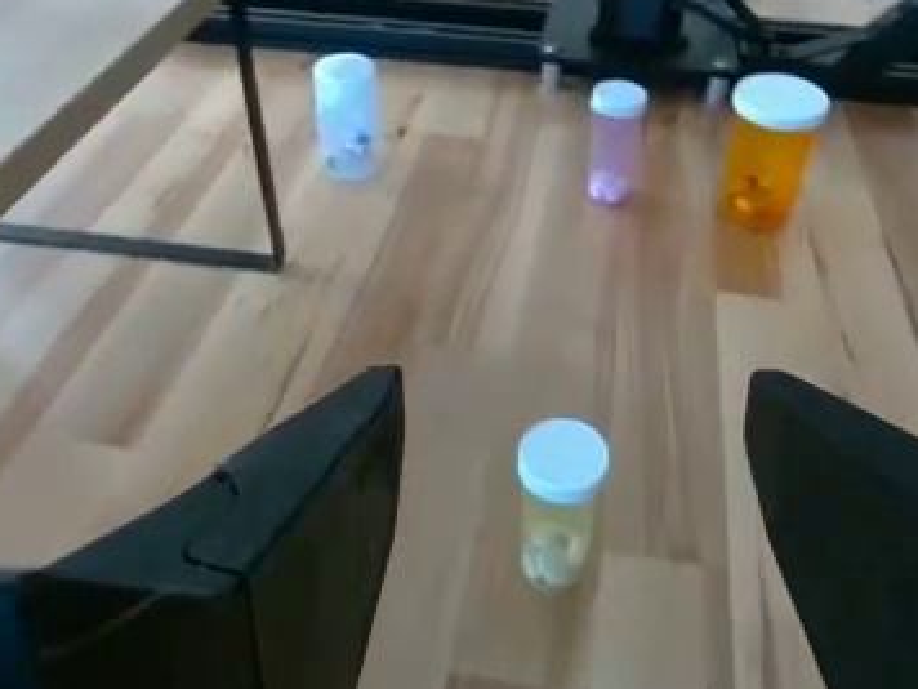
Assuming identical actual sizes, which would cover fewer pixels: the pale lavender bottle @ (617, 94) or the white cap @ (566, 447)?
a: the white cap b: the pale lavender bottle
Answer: b
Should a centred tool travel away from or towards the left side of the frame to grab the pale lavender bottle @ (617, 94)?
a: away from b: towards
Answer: a
